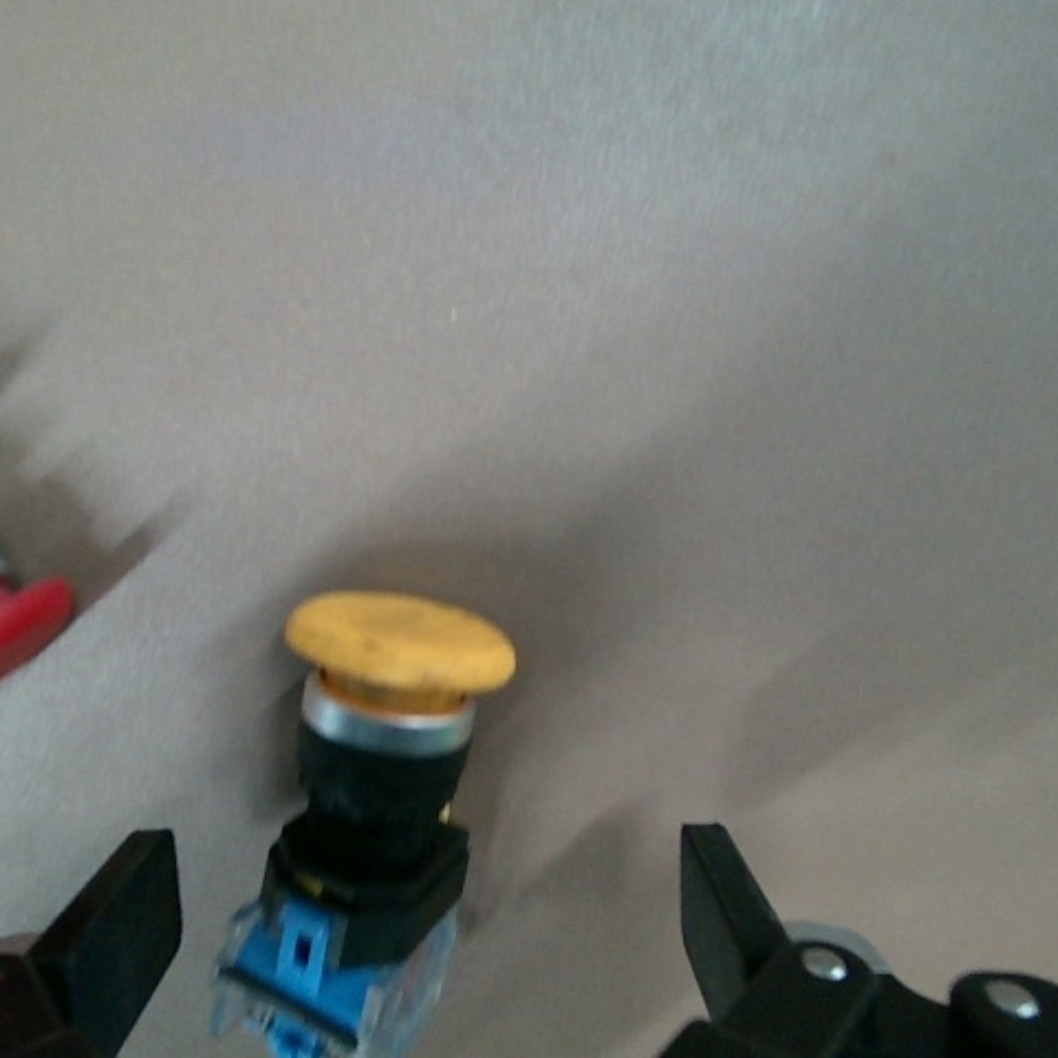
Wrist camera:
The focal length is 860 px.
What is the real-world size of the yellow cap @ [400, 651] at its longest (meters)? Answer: 0.036m
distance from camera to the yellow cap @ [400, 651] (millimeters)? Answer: 129mm
